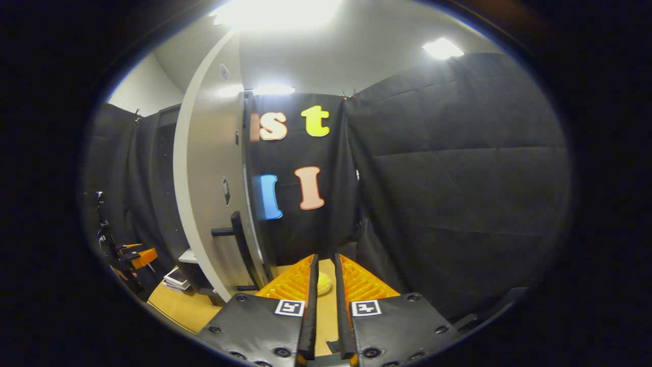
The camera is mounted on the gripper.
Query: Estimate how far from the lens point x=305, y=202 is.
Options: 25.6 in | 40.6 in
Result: 40.6 in
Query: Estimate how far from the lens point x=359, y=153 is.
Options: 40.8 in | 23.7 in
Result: 40.8 in
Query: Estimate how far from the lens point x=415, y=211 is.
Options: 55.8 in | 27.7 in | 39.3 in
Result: 27.7 in
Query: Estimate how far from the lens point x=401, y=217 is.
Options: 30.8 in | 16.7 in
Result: 30.8 in
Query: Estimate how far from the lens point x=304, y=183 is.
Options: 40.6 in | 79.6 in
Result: 40.6 in
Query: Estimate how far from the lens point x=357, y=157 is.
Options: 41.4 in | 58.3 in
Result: 41.4 in
